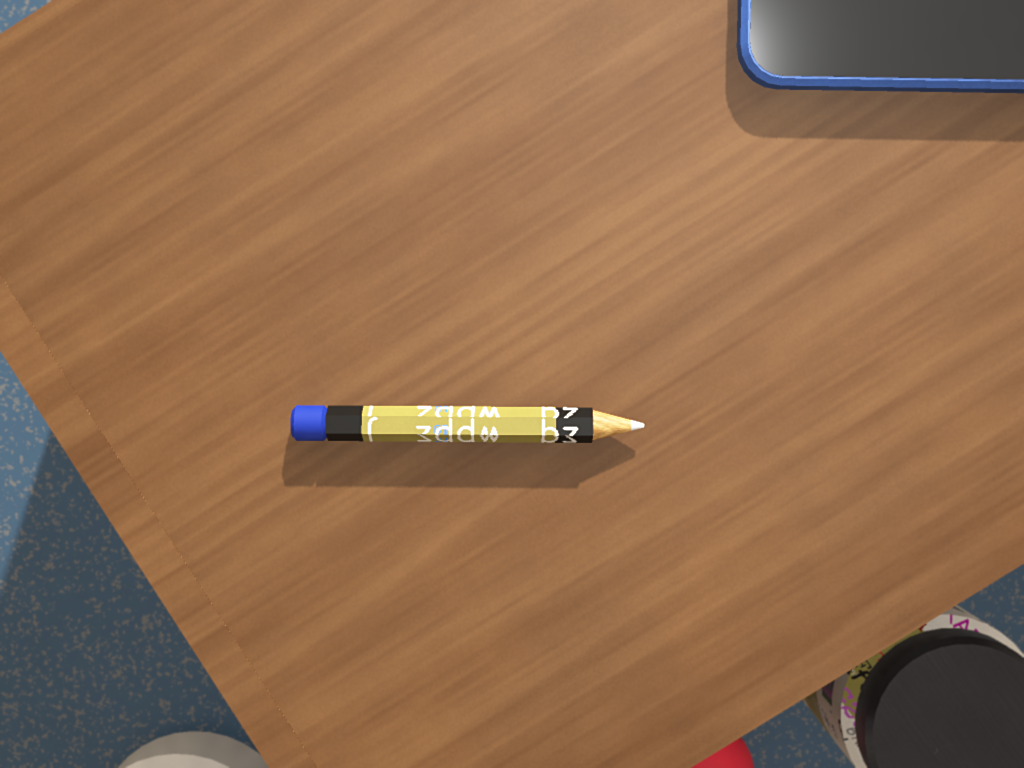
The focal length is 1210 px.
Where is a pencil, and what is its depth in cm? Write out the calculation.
Location: (455, 424)
Opposite edges: (290, 422), (643, 425)
Size in pixels = sqrt((643 - 290)^2 + (425 - 422)^2) = 353 px
True size ≈ 8.7 cm
Depth = focal length * true size / size in pixels = 1210 * 8.7 / 353 = 29.8 cm
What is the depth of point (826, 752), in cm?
51.0
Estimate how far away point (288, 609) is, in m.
0.309
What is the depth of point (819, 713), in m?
0.438
